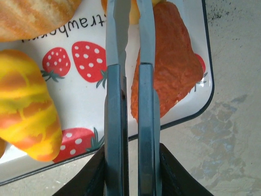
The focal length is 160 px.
To be in line with the reddish-brown roll at (171, 69), the fingertips should slide 4 centimetres to the right.
In tool coordinates, the vertical delta from the gripper's pointing axis to the reddish-brown roll at (171, 69) is 2 centimetres up.
